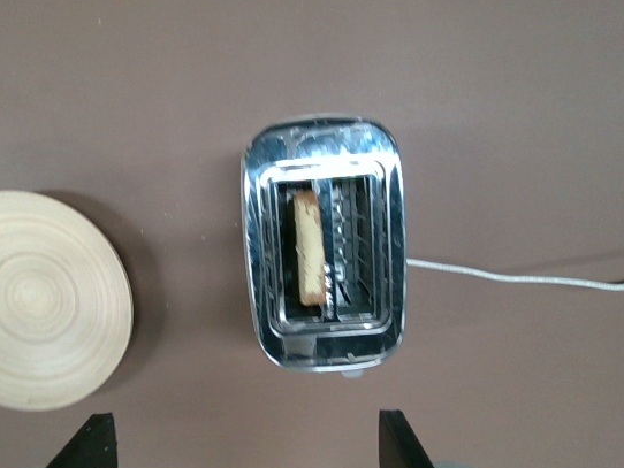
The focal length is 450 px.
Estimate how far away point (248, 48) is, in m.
0.568
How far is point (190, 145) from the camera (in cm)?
59.2
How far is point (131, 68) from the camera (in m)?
0.575
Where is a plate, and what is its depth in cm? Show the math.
Location: (20, 294)
Endpoints: (21, 192), (21, 408)
Apparent size = 408 - 192 = 216 px
Actual size: about 30.8 cm
Depth = focal length * actual size / apparent size = 450 * 30.8 / 216 = 64.2 cm
